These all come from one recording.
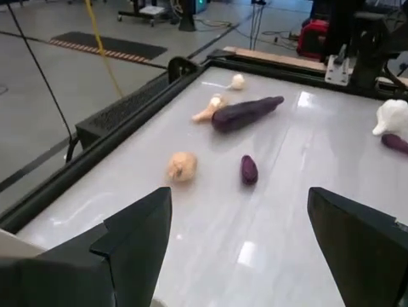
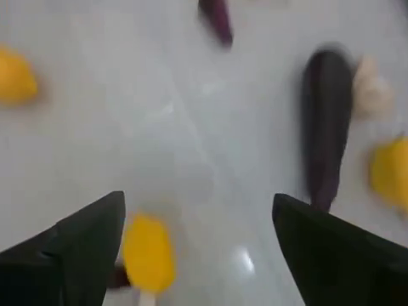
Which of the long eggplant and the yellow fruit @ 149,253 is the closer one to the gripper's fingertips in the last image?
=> yellow fruit
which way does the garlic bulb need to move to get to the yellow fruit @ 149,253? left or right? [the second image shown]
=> left
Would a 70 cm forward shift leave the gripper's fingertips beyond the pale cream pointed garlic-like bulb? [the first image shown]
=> Yes
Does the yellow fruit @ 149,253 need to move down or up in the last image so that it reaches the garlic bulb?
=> up
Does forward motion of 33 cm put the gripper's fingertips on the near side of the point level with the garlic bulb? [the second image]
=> No
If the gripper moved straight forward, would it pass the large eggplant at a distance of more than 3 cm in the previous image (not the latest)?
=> Yes
